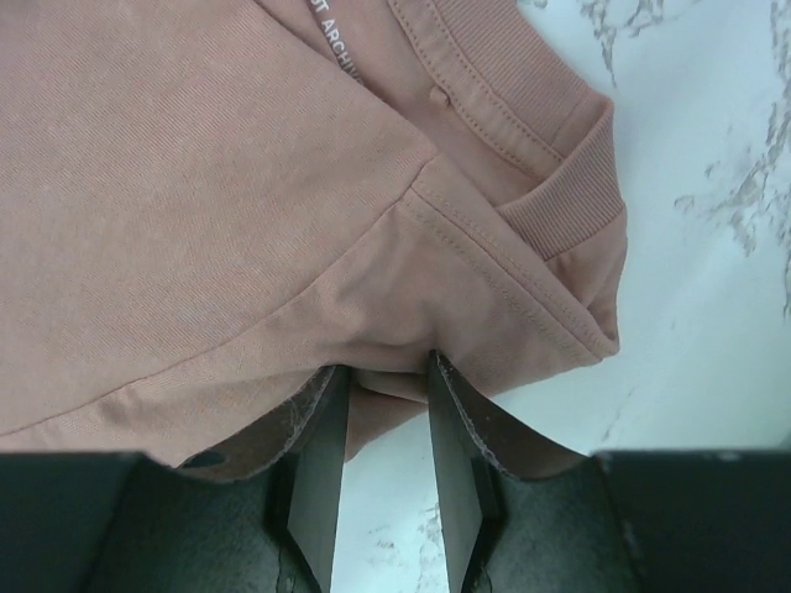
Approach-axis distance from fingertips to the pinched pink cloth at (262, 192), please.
About 29 mm.

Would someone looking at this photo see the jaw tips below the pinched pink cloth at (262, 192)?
Yes.

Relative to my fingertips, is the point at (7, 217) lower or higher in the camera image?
Higher.

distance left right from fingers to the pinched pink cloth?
34 mm to the left.

